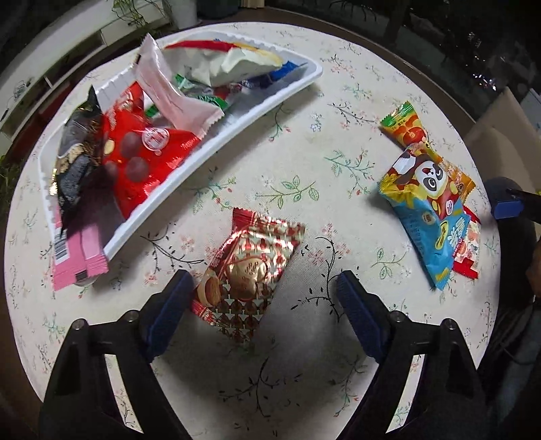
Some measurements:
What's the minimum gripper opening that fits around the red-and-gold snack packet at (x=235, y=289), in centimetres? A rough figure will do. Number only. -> 4
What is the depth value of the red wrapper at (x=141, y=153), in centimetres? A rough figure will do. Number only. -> 11
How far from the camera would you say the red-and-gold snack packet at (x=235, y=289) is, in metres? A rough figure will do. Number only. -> 0.12
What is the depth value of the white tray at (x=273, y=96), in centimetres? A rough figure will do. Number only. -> 13
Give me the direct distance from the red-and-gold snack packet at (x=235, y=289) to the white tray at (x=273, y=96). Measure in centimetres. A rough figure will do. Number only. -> 13
